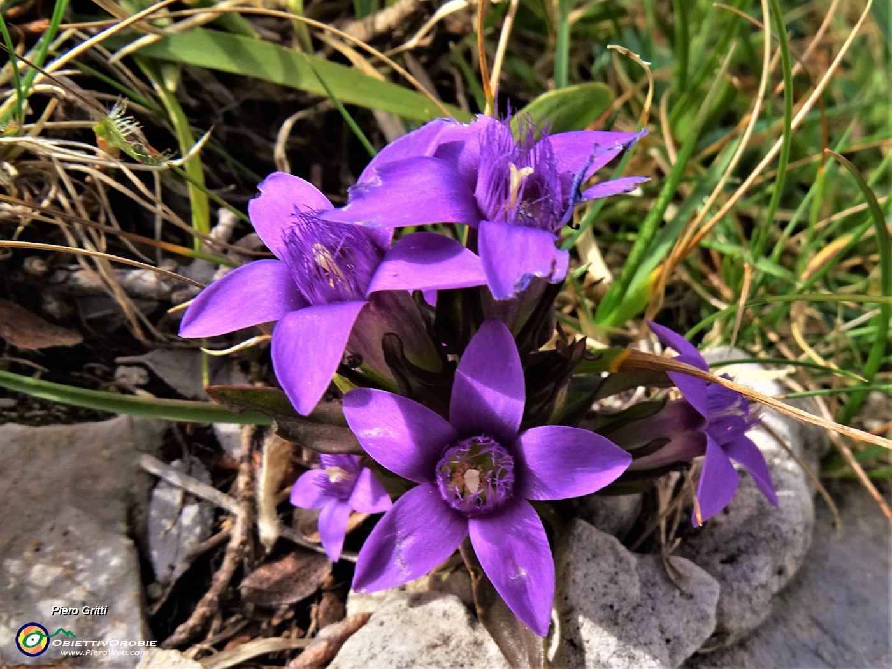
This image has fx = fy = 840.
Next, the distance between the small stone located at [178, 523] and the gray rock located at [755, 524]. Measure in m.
0.071 m
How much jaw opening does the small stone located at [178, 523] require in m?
0.008 m
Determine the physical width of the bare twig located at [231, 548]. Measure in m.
0.003 m
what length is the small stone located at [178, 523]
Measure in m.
0.016 m
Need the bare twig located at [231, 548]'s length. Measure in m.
0.028 m
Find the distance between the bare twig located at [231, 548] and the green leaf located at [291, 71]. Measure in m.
0.064 m
